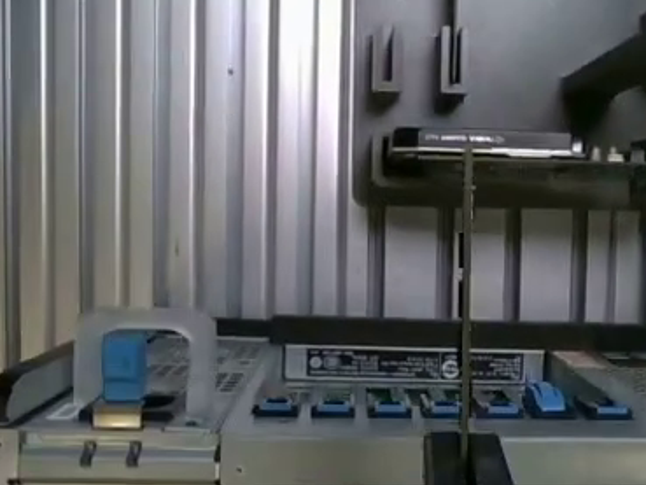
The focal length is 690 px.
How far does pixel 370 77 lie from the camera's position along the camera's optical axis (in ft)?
1.26

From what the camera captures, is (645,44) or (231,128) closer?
(645,44)

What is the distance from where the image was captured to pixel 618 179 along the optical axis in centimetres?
33.9

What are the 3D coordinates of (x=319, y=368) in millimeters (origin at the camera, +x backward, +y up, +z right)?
(-379, -69, -1)

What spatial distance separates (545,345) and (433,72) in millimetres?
165

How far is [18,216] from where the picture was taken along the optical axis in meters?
0.40

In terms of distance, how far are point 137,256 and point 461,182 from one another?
18.2 cm

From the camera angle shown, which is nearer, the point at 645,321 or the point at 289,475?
the point at 289,475

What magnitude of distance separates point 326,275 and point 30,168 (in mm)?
171

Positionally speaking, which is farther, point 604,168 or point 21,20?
point 21,20

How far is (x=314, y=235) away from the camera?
1.287 ft

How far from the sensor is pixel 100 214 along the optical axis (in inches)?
15.53

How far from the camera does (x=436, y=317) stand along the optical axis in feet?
1.29

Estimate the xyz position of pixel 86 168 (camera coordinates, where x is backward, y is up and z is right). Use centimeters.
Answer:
(-39.4, 4.0, -12.8)

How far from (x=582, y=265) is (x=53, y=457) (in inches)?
11.49

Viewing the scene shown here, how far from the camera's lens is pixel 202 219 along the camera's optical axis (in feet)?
1.29

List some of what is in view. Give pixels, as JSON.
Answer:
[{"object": "ram", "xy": [466, 282]}]

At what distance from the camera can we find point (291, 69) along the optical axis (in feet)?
1.28
